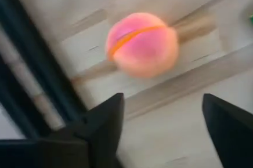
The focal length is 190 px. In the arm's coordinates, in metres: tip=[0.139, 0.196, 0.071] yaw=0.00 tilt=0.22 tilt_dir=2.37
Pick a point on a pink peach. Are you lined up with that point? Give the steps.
Pink peach: at (142, 44)
Spot straight below the gripper: (169, 72)
Offset right in the image ≈ -0.018 m
Offset up in the image ≈ 0.031 m
Image right, in the arm's axes = (cos(yaw), sin(yaw)) = (cos(0.00), sin(0.00)) = (1.000, 0.000)
Image up, in the arm's axes = (-sin(yaw), cos(yaw)) = (0.000, 1.000)
Move = offset right × image right + offset up × image up = -0.018 × (1.000, 0.000) + 0.031 × (0.000, 1.000) = (-0.018, 0.031) m
New position = tip + move = (0.139, 0.196) + (-0.018, 0.031) = (0.121, 0.227) m
Length of the move = √((-0.018)² + 0.031²) = 0.036 m
Lined up (within 0.02 m)? 0.036 ≥ 0.02, so no
